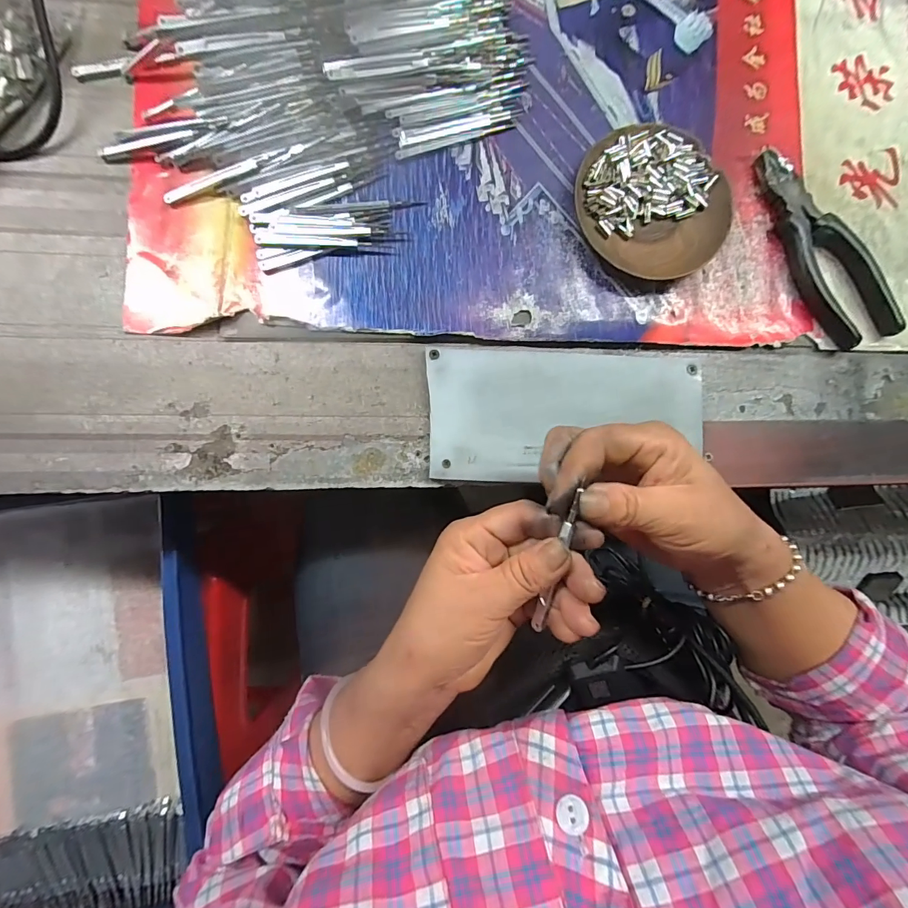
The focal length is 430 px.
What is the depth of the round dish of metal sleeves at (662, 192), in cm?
31.6
